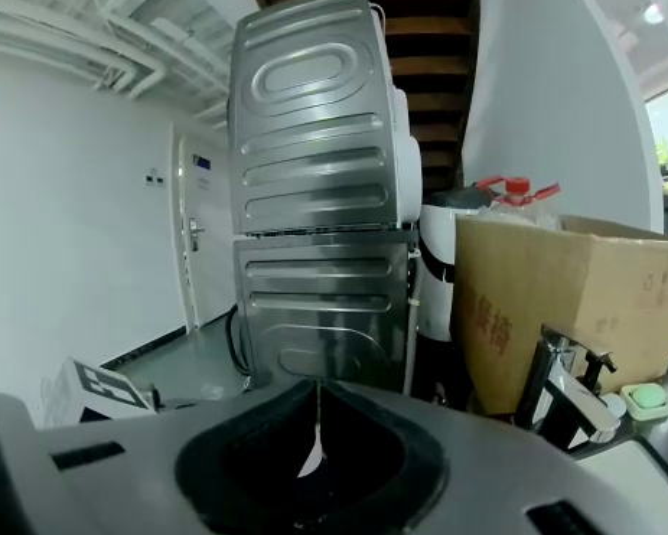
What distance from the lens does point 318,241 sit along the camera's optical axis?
555 millimetres

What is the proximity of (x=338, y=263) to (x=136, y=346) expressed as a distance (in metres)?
1.904

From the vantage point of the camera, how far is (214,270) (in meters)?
2.242

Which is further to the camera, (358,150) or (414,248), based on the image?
(414,248)

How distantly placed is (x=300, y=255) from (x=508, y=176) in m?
1.469

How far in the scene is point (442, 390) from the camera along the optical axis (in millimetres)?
825

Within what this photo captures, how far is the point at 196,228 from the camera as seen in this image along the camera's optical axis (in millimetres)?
1996

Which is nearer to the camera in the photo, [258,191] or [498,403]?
[498,403]

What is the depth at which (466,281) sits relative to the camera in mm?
620

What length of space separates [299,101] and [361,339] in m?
0.669

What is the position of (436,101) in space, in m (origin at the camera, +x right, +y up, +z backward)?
(0.774, 1.226, -1.324)

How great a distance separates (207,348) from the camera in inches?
63.01

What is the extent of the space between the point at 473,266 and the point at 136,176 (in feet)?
7.548

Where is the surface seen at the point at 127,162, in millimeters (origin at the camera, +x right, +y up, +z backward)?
(-1658, 876, -1238)

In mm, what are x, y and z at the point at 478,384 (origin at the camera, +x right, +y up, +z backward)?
(386, -305, -482)

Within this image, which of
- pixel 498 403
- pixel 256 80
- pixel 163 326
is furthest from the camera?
pixel 163 326

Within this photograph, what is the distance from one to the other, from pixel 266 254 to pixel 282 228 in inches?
3.50

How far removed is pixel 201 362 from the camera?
138.5 cm

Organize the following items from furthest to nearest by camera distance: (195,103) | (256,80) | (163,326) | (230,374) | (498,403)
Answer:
(195,103) → (163,326) → (230,374) → (256,80) → (498,403)

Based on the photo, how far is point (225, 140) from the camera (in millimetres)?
2330

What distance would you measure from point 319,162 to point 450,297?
95.0 centimetres

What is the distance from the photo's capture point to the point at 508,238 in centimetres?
38.6
